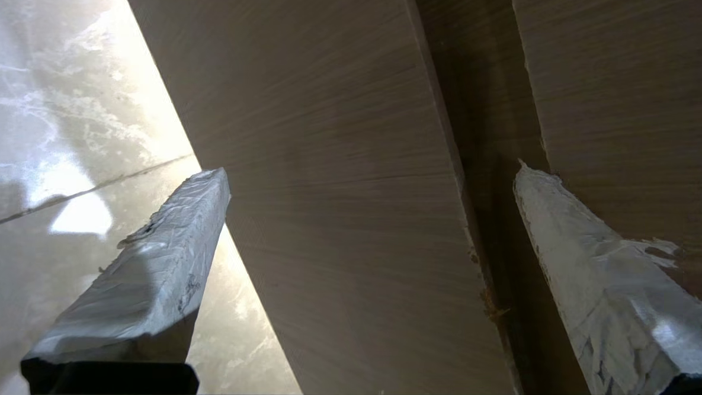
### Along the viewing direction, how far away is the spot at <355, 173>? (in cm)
about 16.8 centimetres

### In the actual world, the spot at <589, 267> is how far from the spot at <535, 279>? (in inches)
about 2.4 inches

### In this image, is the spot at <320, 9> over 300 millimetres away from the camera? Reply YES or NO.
NO

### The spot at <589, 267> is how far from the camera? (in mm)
about 79 millimetres

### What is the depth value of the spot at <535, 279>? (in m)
about 0.135 metres

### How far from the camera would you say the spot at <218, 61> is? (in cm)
about 22.5 centimetres

